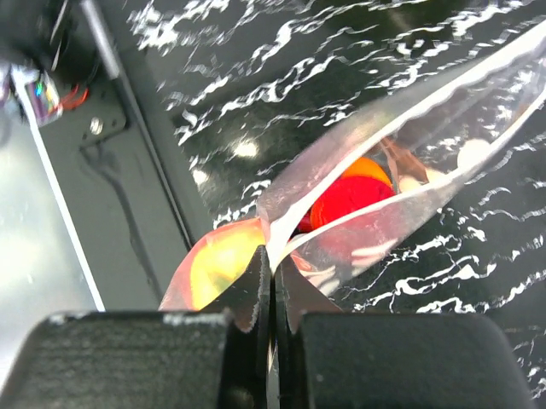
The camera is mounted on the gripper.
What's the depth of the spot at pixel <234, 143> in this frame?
Maybe 0.414 metres.

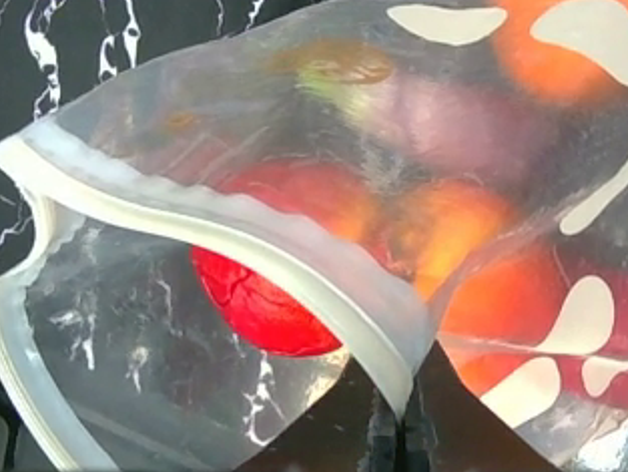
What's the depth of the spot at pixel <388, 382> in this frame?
Maybe 0.109 metres.

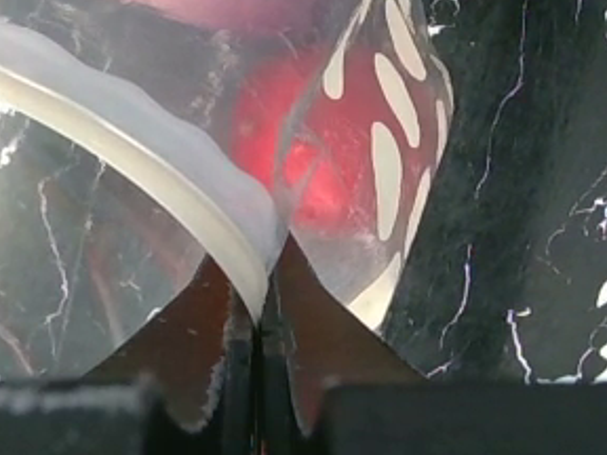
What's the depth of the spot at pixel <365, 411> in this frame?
Maybe 0.036 metres.

